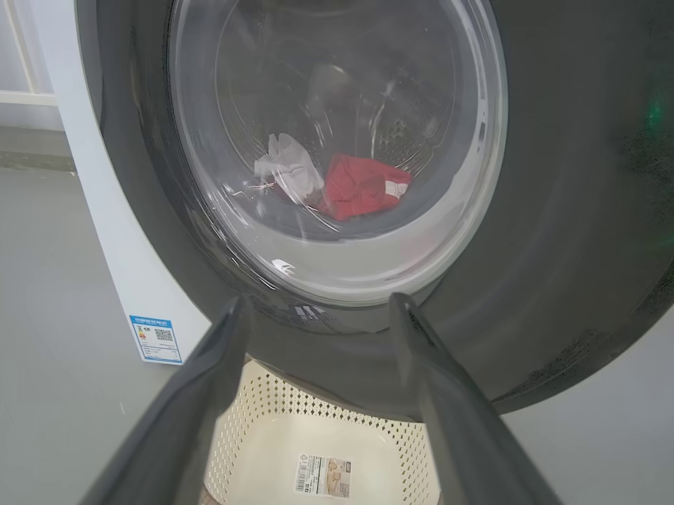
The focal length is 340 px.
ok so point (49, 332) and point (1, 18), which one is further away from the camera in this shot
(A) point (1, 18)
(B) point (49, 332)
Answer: (A)
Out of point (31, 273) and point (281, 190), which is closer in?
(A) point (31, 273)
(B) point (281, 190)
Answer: (B)
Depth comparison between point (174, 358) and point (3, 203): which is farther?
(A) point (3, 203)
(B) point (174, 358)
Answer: (A)
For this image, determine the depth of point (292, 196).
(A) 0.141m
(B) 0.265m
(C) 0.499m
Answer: (C)
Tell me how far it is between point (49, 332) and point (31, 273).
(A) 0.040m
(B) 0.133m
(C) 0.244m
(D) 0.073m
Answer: (C)
